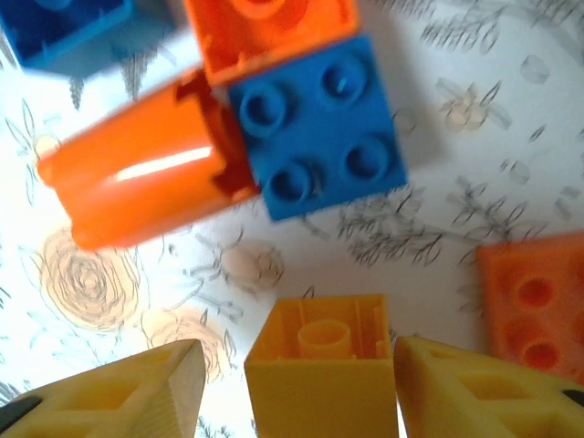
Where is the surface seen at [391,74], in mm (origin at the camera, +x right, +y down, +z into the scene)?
(24, -35, 87)

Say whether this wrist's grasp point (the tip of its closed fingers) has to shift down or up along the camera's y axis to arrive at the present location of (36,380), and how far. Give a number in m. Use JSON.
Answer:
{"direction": "down", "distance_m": 0.026}

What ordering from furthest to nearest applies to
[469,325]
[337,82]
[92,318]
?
[92,318] > [469,325] > [337,82]

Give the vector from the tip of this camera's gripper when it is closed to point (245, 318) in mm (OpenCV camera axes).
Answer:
(-17, -5, 17)

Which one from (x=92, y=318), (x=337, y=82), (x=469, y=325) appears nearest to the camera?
(x=337, y=82)

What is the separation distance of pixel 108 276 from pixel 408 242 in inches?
3.74

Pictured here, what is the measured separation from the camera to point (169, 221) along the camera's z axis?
8.0cm

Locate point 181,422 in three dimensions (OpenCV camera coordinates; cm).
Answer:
(-2.5, 4.5, 7.7)

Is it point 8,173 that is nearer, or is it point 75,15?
point 75,15

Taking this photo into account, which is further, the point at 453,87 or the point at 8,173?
the point at 8,173

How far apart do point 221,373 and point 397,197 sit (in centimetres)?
8.0

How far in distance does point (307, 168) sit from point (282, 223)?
0.029 metres

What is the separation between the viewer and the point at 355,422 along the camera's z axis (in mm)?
74

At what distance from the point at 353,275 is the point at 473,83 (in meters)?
0.057

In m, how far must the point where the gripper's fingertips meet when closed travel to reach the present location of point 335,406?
0.022

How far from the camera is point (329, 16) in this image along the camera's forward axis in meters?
0.068

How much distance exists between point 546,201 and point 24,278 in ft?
0.534

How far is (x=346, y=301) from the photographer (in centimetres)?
9.8

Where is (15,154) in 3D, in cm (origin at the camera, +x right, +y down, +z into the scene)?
(-8.9, -2.0, 11.2)

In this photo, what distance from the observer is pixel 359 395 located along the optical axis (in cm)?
7.3

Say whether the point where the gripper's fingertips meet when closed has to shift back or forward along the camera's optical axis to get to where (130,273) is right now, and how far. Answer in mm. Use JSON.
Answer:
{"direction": "forward", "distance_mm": 21}

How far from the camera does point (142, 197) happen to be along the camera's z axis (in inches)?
2.92

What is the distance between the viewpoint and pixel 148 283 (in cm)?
11.4

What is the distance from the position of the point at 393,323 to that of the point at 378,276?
0.015 meters

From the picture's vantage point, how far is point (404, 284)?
98mm

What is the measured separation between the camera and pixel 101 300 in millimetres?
119

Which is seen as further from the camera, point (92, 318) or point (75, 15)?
point (92, 318)
